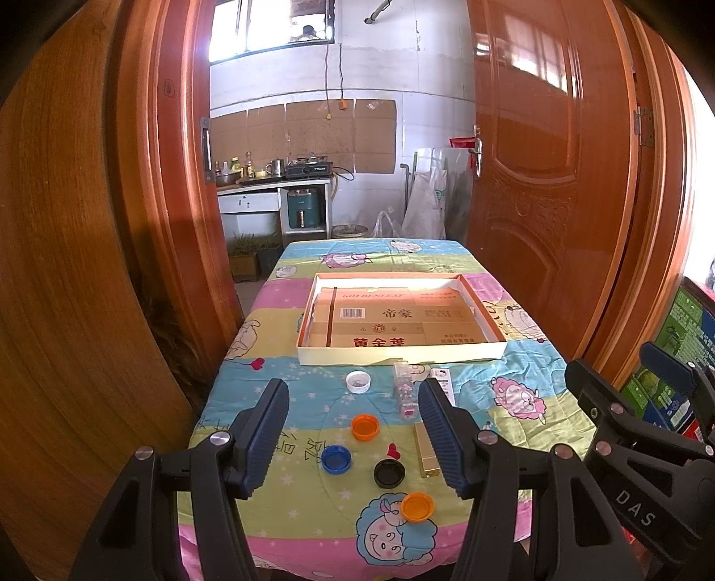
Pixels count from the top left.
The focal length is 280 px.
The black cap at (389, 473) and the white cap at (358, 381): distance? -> 5.1 inches
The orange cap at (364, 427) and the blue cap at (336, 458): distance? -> 2.0 inches
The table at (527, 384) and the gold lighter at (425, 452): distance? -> 7.5 inches
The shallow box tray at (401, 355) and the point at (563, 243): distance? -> 24.8 inches
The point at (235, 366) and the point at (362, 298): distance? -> 10.3 inches
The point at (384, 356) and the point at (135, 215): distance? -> 14.4 inches
